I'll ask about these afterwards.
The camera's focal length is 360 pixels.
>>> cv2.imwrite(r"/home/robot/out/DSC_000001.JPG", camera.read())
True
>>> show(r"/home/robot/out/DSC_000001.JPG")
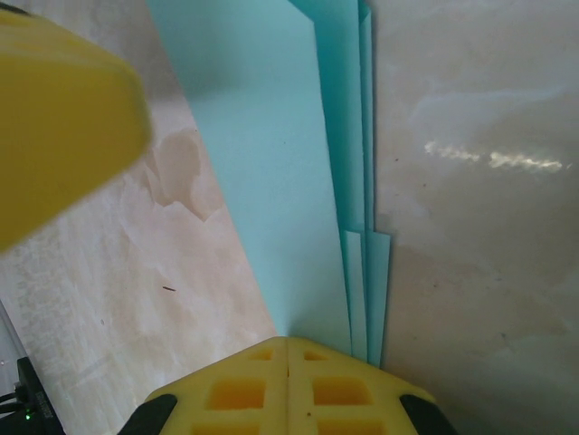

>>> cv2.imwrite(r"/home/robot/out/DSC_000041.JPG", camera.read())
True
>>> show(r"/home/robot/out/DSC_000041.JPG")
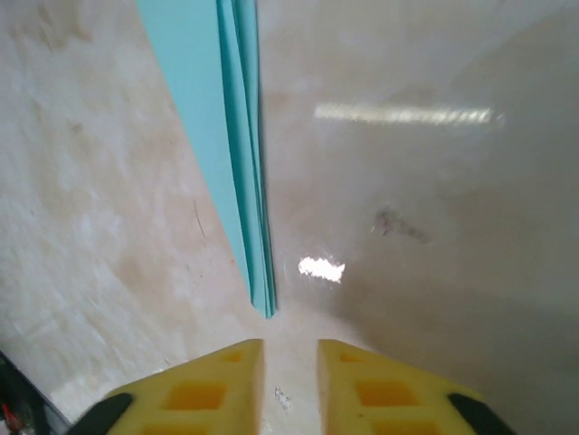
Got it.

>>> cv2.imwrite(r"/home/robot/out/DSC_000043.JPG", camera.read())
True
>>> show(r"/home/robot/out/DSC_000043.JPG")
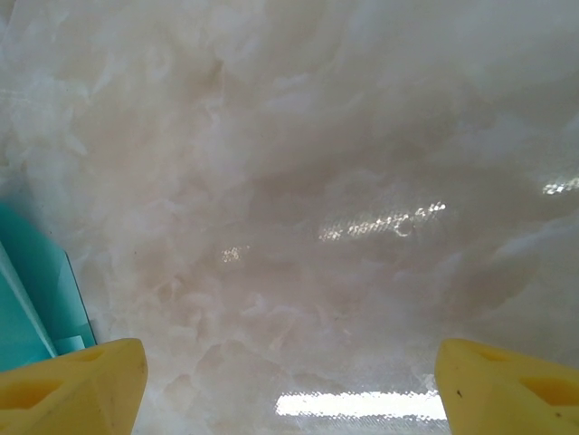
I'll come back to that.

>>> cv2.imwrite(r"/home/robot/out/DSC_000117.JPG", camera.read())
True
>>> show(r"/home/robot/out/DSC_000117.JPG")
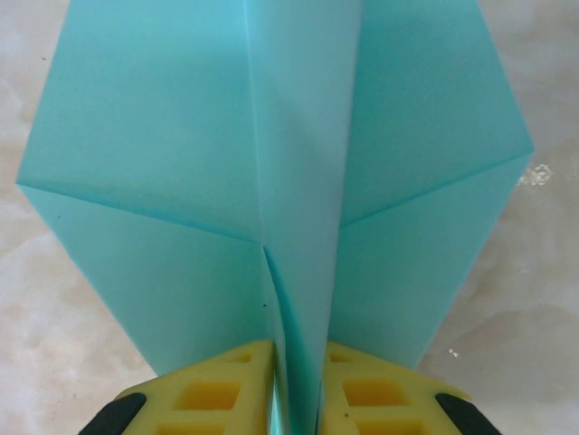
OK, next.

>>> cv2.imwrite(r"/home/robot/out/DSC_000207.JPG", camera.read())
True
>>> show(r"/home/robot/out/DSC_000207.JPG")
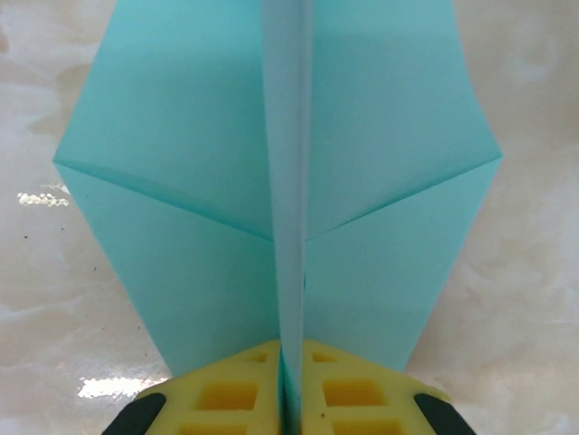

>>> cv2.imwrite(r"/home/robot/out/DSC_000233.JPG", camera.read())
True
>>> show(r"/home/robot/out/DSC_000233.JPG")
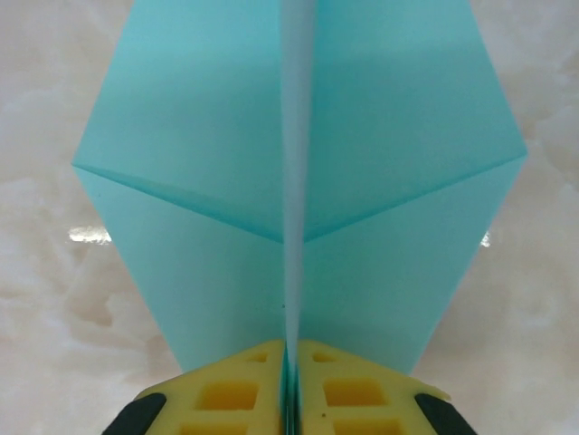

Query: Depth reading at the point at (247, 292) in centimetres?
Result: ~9.5 cm
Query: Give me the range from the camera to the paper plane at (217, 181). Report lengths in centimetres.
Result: ~9.4 cm
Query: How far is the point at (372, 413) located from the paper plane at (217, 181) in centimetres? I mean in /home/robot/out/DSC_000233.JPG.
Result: ~6.4 cm
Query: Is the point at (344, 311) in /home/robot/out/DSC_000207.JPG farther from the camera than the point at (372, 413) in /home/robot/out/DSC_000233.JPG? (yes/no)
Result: yes
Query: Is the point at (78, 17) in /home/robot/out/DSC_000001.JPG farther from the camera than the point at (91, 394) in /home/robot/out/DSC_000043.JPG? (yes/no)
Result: yes
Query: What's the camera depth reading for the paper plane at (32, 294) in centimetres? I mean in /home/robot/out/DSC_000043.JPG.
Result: ~19.3 cm
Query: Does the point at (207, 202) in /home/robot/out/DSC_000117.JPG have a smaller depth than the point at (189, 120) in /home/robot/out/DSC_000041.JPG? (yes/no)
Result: yes
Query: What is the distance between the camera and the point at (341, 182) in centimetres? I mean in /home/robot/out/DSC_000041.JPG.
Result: ~9.0 cm
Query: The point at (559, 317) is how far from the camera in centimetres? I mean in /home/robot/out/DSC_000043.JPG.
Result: ~9.2 cm
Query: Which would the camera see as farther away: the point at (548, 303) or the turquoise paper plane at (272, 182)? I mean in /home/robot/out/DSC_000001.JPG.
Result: the turquoise paper plane at (272, 182)
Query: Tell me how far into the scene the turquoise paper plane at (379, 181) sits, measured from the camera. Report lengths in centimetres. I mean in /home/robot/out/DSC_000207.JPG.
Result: ~8.8 cm
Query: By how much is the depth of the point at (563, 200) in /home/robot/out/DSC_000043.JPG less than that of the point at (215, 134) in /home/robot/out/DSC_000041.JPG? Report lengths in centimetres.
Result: 2.1 cm
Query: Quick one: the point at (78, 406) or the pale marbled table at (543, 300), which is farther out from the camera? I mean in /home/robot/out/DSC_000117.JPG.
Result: the point at (78, 406)
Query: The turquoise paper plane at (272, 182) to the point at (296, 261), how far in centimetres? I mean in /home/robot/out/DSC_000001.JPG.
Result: ~2.0 cm
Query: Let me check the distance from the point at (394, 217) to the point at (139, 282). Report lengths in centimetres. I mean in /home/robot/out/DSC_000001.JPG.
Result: ~12.7 cm
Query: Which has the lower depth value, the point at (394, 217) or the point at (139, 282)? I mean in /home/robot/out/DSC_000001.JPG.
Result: the point at (394, 217)
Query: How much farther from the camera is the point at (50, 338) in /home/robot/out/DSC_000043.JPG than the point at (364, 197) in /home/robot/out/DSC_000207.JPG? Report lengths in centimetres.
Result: 9.9 cm
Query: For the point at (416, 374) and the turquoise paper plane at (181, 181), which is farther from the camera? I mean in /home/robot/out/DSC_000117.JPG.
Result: the turquoise paper plane at (181, 181)
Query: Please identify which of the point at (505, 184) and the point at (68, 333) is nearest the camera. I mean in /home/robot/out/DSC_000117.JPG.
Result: the point at (505, 184)
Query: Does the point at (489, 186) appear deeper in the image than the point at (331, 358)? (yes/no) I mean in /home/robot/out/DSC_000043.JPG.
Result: no
